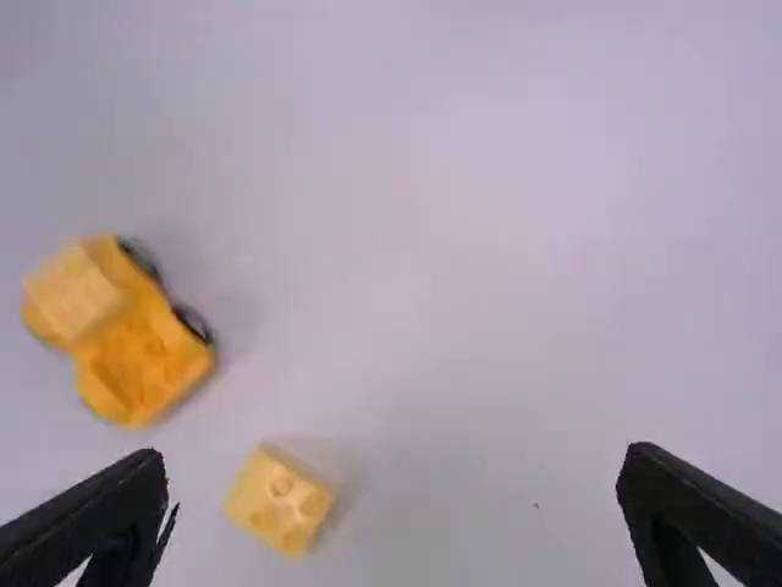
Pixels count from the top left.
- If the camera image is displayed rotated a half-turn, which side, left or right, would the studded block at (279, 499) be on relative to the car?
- Left
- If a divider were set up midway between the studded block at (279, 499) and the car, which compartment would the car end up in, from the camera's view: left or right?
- Left
